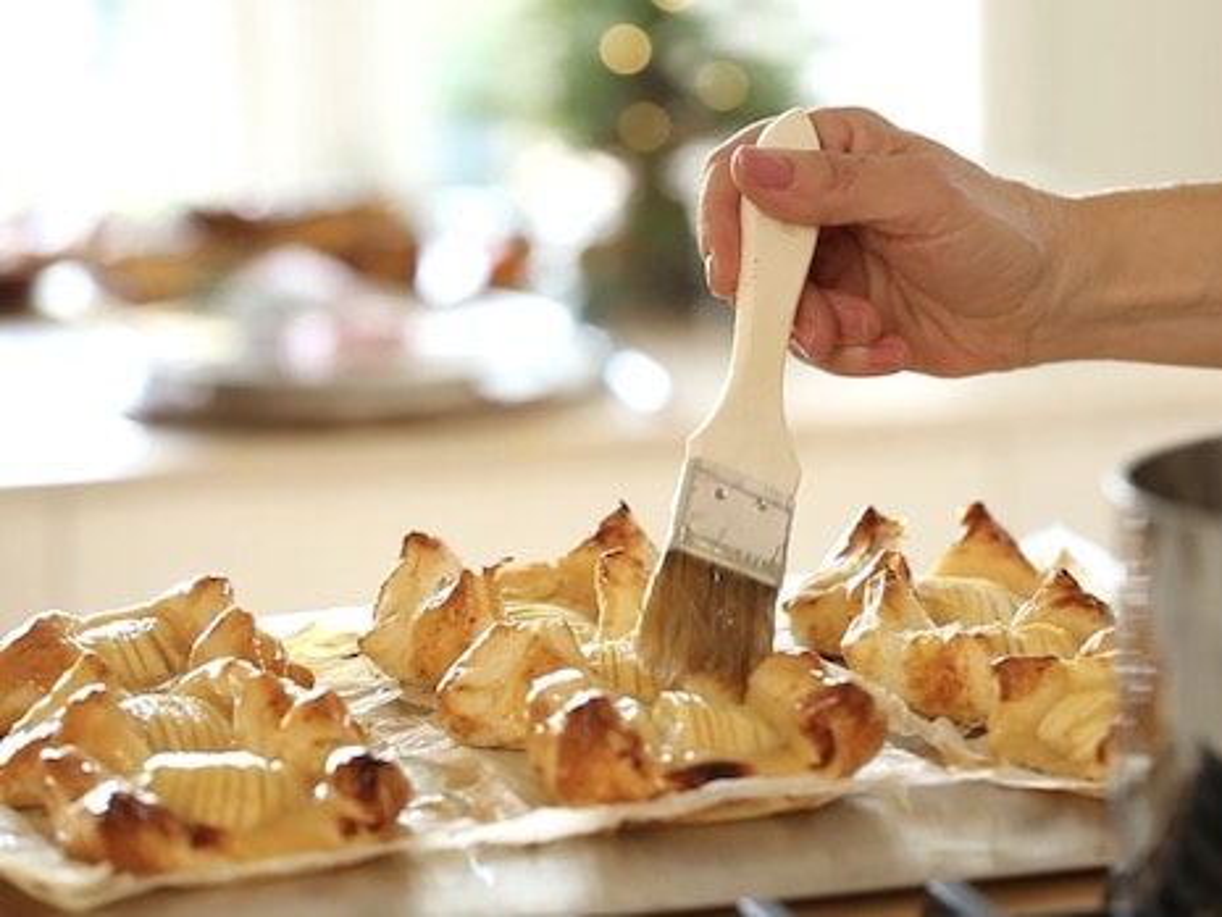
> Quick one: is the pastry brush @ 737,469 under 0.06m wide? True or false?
true
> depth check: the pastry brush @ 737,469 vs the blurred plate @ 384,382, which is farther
Of the pastry brush @ 737,469 and the blurred plate @ 384,382, the camera is farther from the blurred plate.
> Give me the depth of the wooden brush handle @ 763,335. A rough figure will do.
Along the camera's viewing axis, the wooden brush handle @ 763,335 is 1.4m out.
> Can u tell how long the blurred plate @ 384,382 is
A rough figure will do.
The longest side of the blurred plate @ 384,382 is approximately 0.3m.
